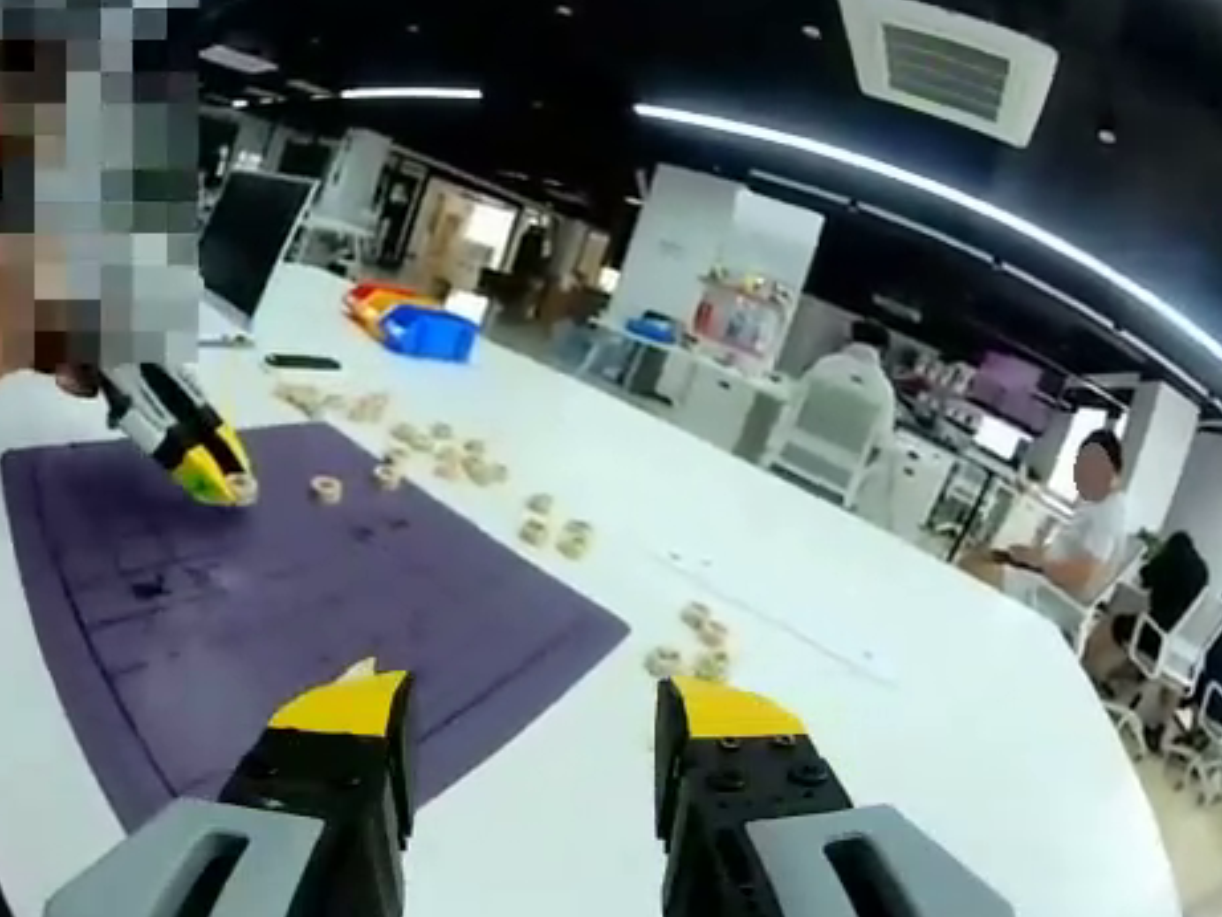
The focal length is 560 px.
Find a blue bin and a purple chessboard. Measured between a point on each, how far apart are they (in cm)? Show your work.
Blue bin: pixel (412, 329), depth ≈ 99.8 cm
Purple chessboard: pixel (184, 616), depth ≈ 26.0 cm
Difference in the image plane ≈ 27.8 cm
Depth difference = 99.8 - 26.0 = 73.8 cm
Total distance = sqrt(difference in the image plane^2 + depth difference^2) = sqrt(27.8^2 + 73.8^2) = 78.9 cm
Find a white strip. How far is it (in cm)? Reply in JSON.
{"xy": [966, 202], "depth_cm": 277.5}
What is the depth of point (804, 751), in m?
0.07
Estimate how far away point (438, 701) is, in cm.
28.1
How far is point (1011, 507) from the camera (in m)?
3.40
